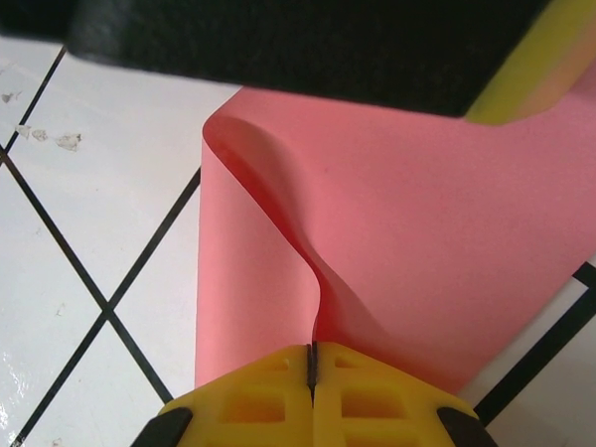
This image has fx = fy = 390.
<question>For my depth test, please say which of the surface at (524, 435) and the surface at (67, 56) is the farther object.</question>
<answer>surface at (67, 56)</answer>
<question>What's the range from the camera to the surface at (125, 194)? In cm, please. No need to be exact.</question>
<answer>14</answer>
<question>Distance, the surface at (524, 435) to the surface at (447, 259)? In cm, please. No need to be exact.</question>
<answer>4</answer>
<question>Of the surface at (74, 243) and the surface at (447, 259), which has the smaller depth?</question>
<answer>surface at (447, 259)</answer>
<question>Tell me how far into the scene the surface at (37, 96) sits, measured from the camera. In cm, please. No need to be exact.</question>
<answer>17</answer>
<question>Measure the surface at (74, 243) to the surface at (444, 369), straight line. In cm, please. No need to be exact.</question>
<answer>13</answer>
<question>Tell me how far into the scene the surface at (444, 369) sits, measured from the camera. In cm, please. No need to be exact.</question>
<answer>9</answer>
